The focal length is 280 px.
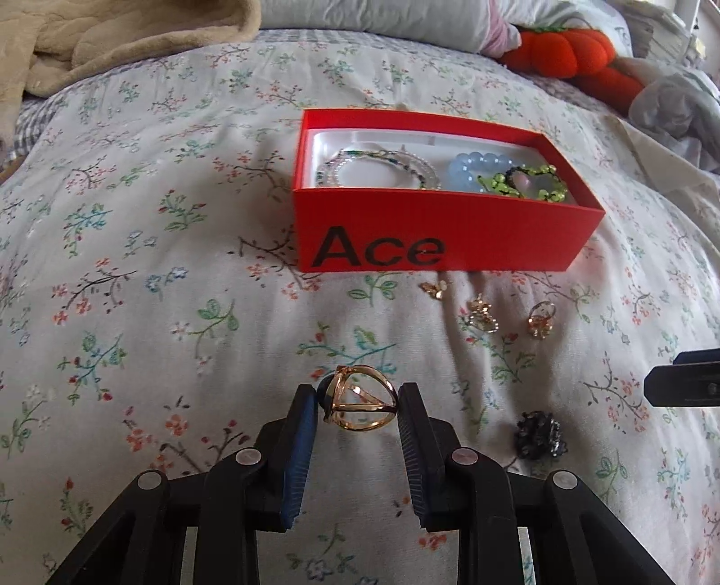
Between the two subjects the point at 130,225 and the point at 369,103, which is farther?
the point at 369,103

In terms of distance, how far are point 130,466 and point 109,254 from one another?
0.13 metres

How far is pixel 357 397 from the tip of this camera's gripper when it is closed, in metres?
0.006

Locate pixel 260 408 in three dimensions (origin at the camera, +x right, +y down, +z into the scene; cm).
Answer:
(-4.3, 4.5, 13.2)

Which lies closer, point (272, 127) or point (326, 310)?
point (326, 310)

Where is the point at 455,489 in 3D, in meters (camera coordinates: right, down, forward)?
(0.023, 0.045, 0.069)

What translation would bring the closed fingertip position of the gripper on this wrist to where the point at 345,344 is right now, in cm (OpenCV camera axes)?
(-0.7, -1.5, 2.5)

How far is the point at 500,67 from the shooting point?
20.77 inches

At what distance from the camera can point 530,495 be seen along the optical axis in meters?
0.06

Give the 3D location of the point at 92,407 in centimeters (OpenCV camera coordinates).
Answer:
(-12.4, 4.8, 11.0)

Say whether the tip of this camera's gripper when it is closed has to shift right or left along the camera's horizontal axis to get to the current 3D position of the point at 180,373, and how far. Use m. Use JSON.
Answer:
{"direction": "left", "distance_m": 0.082}

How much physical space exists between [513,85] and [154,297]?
0.55 m

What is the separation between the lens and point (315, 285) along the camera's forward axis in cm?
17.5

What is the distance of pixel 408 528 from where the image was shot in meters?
0.10

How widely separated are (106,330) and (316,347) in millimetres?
112

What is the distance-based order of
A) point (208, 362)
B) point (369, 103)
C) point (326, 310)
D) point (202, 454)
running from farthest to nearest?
point (369, 103)
point (326, 310)
point (208, 362)
point (202, 454)

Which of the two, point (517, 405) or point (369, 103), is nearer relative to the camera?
point (517, 405)

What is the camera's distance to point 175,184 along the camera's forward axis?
0.21 metres

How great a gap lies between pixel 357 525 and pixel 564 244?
18.8 centimetres

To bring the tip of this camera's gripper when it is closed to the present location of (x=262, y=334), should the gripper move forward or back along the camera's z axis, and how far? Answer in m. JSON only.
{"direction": "forward", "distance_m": 0.022}

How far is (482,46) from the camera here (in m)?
0.55

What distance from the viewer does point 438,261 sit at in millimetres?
183

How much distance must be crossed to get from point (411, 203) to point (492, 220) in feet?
0.15

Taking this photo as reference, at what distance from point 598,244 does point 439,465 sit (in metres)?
0.25

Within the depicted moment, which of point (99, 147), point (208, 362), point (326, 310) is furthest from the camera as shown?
point (99, 147)

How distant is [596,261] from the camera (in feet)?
0.68

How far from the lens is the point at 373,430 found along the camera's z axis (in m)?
0.13
